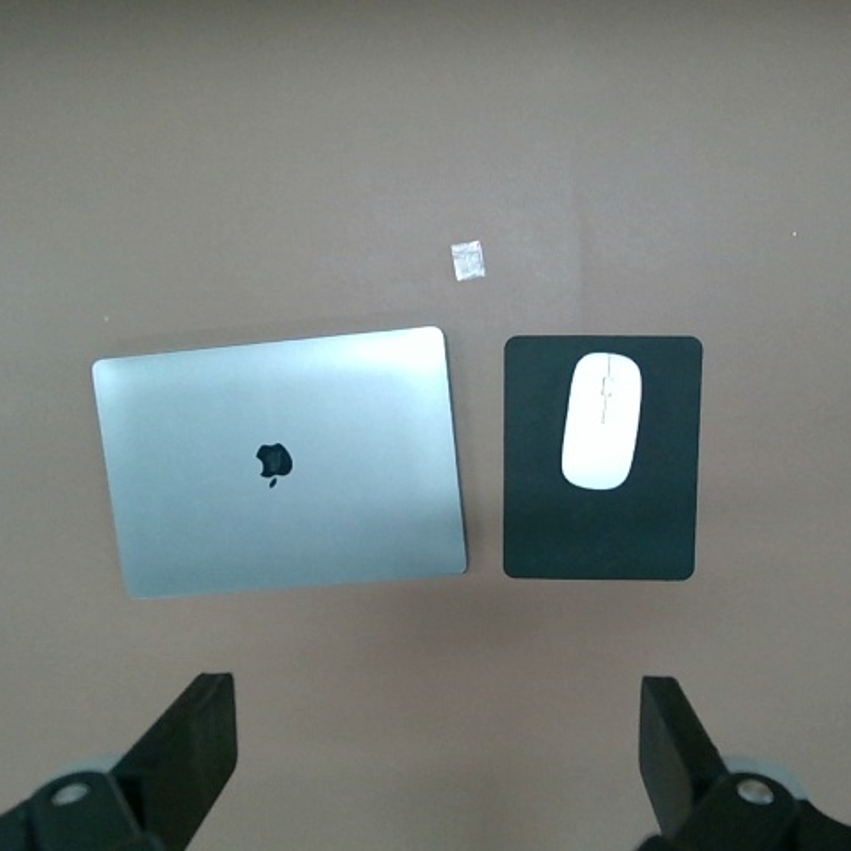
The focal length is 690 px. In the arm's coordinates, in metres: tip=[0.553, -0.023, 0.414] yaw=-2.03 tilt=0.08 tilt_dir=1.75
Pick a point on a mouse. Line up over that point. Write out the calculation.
Mouse: pixel (605, 398)
Where the gripper would land: (501, 440)
Offset right in the image ~ 0.087 m
Offset up in the image ~ 0.034 m
Image right, in the arm's axes = (cos(yaw), sin(yaw)) = (cos(-2.03), sin(-2.03)) = (-0.443, -0.896)
Image up, in the arm's axes = (-sin(yaw), cos(yaw)) = (0.896, -0.443)
Move = offset right * image right + offset up * image up = 0.087 * (-0.443, -0.896) + 0.034 * (0.896, -0.443) = (-0.008, -0.093) m
Target = tip + move = (0.553, -0.023) + (-0.008, -0.093) = (0.545, -0.116) m
Distance to move = sqrt((-0.008)**2 + (-0.093)**2) = 0.093 m
Lined up already (within 0.02 m)? 0.093 >= 0.02, so no
